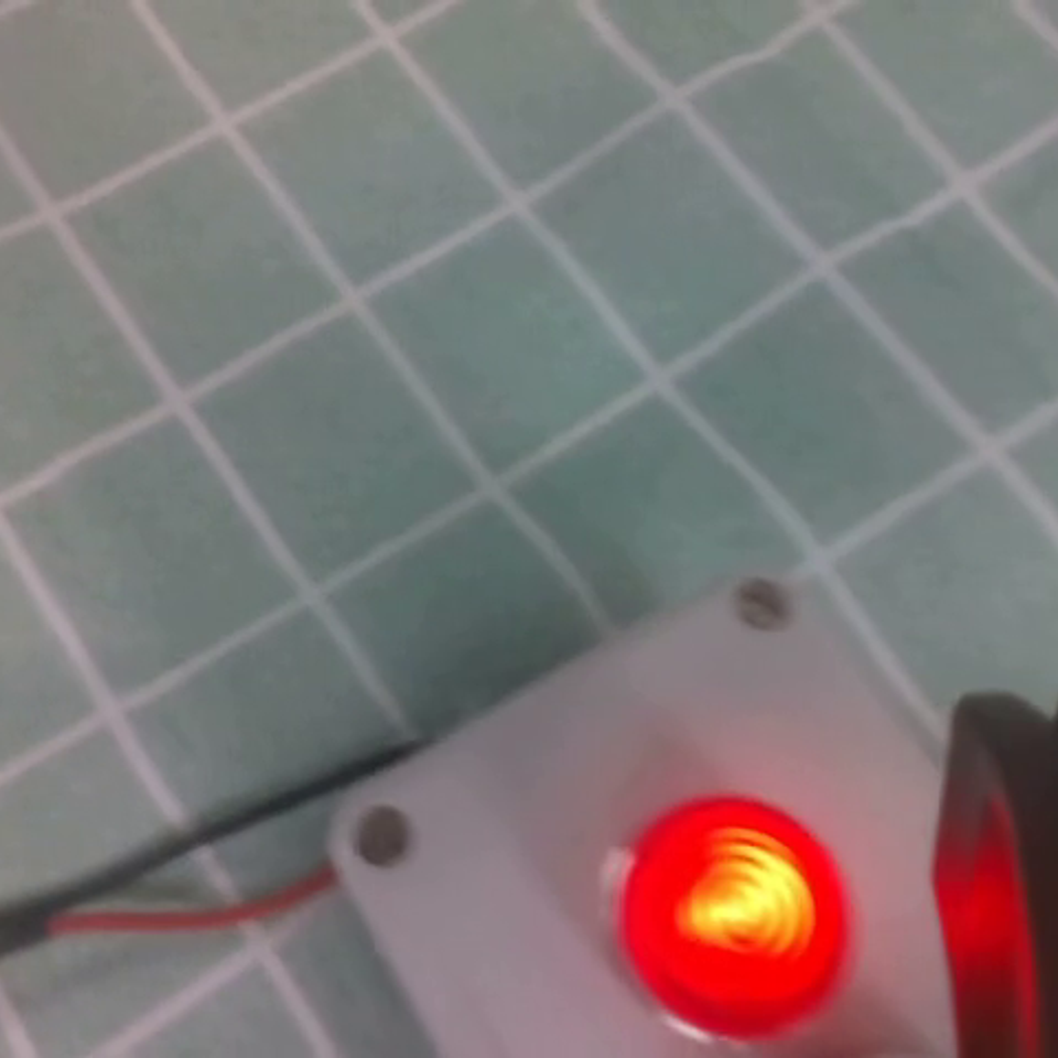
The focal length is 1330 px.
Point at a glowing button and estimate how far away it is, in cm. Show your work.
Pixel: (735, 911)
Opposite edges: (620, 919), (847, 919)
Apparent span = 847 - 620 = 227 px
Actual span ≈ 2.6 cm
Distance = focal length · actual span / apparent span = 1330 · 2.6 / 227 = 15.2 cm
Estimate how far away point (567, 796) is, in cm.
16.9
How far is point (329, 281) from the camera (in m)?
0.267
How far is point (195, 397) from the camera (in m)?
0.258
